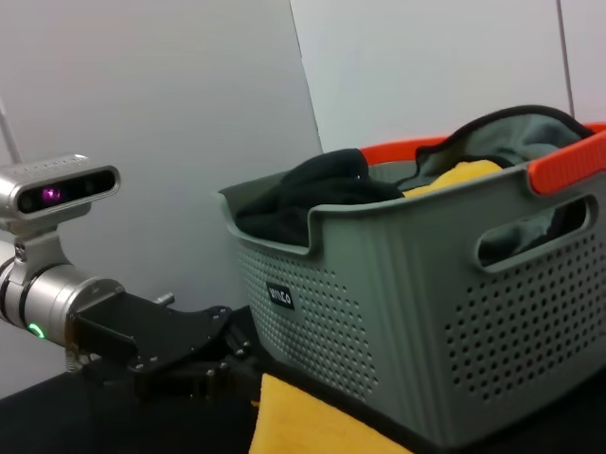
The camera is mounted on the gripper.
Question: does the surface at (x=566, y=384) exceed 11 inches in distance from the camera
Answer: Yes.

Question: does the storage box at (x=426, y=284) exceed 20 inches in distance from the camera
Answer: No.

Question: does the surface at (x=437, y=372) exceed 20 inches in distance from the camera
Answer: No.

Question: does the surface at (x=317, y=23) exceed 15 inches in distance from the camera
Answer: Yes.

